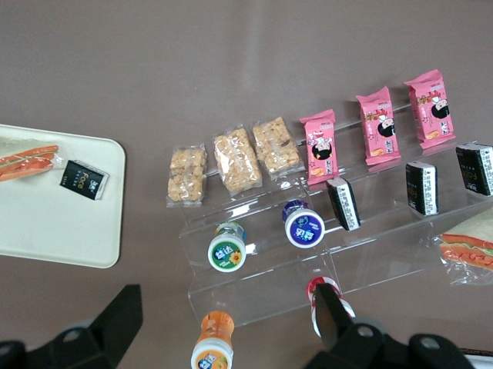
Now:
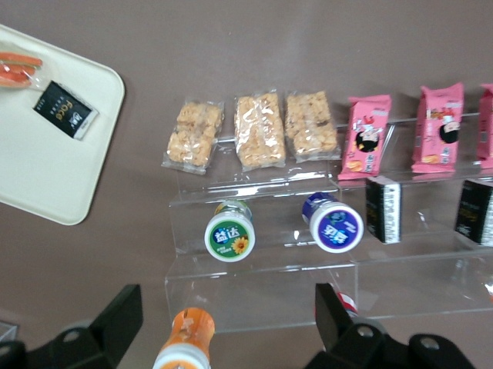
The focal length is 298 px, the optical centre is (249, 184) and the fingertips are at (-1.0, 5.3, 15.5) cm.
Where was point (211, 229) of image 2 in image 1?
[211, 250]
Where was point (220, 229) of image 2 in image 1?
[218, 249]
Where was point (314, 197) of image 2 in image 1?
[288, 206]
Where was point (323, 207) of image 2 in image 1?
[291, 215]
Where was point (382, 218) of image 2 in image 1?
[342, 212]
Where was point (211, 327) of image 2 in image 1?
[230, 323]
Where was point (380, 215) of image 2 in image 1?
[339, 210]
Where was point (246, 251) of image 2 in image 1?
[241, 261]
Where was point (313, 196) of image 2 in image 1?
[287, 205]
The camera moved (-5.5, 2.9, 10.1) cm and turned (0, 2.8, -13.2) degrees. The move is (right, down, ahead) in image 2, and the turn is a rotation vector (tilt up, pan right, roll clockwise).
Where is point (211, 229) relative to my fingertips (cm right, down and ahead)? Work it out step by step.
Same point in image 1: (211, 250)
Lens distortion: small
Without the rotation = (211, 250) rotated by (0, -2.8, 13.2) degrees = (182, 238)
Shift in x = 182 - 211 = -29 px
Pixels from centre = 182 - 249 = -67 px
Depth = (focal length · move right - pixels from centre · move ahead) / shift = (298 · (-5.5) - (-67) · 10.1) / (-29) = (-1639 - (-676.7)) / (-29) = -962.3 / (-29) = 33.2 cm
Right of the camera = (x - centre x) · depth / focal length = (211 - 249) · 33.2 / 298 = -4.2 cm
Down from the camera = (y - centre y) · depth / focal length = (229 - 184) · 33.2 / 298 = 5.0 cm
Offset = (right, down, depth) - fingertips = (-4.2, 5.0, 33.2) - (-1.0, 5.3, 15.5) = (-3.2, -0.3, 17.7) cm
Is that point where the fingertips would close? no
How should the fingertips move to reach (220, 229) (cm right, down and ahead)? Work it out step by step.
Same point in image 1: (218, 249)
Lens distortion: small
Without the rotation = (218, 249) rotated by (0, -2.8, 13.2) degrees = (189, 239)
Shift in x = 189 - 220 = -31 px
Pixels from centre = 189 - 249 = -60 px
Depth = (focal length · move right - pixels from centre · move ahead) / shift = (298 · (-5.5) - (-60) · 10.1) / (-31) = (-1639 - (-606)) / (-31) = -1033 / (-31) = 33.3 cm
Right of the camera = (x - centre x) · depth / focal length = (220 - 249) · 33.3 / 298 = -3.2 cm
Down from the camera = (y - centre y) · depth / focal length = (229 - 184) · 33.3 / 298 = 5.0 cm
Offset = (right, down, depth) - fingertips = (-3.2, 5.0, 33.3) - (-1.0, 5.3, 15.5) = (-2.2, -0.3, 17.8) cm
Is that point where the fingertips would close? no
